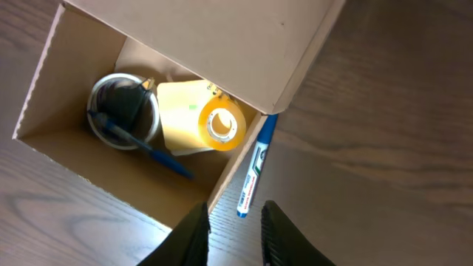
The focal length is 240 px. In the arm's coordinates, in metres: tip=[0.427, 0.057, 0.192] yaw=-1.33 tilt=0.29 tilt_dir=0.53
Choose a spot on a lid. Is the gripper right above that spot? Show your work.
Lid: pixel (247, 43)
Going straight down, the gripper lands at: (246, 151)
Gap right in the picture ≈ -0.001 m
Gap up in the picture ≈ 0.090 m
Picture right, in the arm's axes = (cos(yaw), sin(yaw)) = (cos(-1.33), sin(-1.33)) = (0.238, -0.971)
Picture up, in the arm's axes = (-sin(yaw), cos(yaw)) = (0.971, 0.238)
Move = gap right × picture right + gap up × picture up = -0.001 × (0.238, -0.971) + 0.090 × (0.971, 0.238) = (0.087, 0.022) m
Target = tip + move = (0.427, 0.057) + (0.087, 0.022) = (0.514, 0.079) m
Distance to move = √(0.087² + 0.022²) = 0.090 m
Lined up (within 0.02 m)? 0.090 ≥ 0.02, so no
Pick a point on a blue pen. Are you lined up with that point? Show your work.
Blue pen: pixel (264, 136)
Going straight down, the gripper lands at: (246, 151)
Gap right in the picture ≈ 0.019 m
Gap up in the picture ≈ 0.002 m
Picture right, in the arm's axes = (cos(yaw), sin(yaw)) = (cos(-1.33), sin(-1.33)) = (0.238, -0.971)
Picture up, in the arm's axes = (-sin(yaw), cos(yaw)) = (0.971, 0.238)
Move = gap right × picture right + gap up × picture up = 0.019 × (0.238, -0.971) + 0.002 × (0.971, 0.238) = (0.006, -0.018) m
Target = tip + move = (0.427, 0.057) + (0.006, -0.018) = (0.433, 0.039) m
Distance to move = √(0.006² + (-0.018)²) = 0.019 m
Lined up (within 0.02 m)? 0.019 < 0.02, so yes
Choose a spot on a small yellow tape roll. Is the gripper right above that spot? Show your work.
Small yellow tape roll: pixel (222, 137)
Going straight down, the gripper lands at: (246, 151)
Gap right in the picture ≈ -0.028 m
Gap up in the picture ≈ 0.003 m
Picture right, in the arm's axes = (cos(yaw), sin(yaw)) = (cos(-1.33), sin(-1.33)) = (0.238, -0.971)
Picture up, in the arm's axes = (-sin(yaw), cos(yaw)) = (0.971, 0.238)
Move = gap right × picture right + gap up × picture up = -0.028 × (0.238, -0.971) + 0.003 × (0.971, 0.238) = (-0.004, 0.028) m
Target = tip + move = (0.427, 0.057) + (-0.004, 0.028) = (0.423, 0.085) m
Distance to move = √((-0.004)² + 0.028²) = 0.028 m
Lined up (within 0.02 m)? 0.028 ≥ 0.02, so no
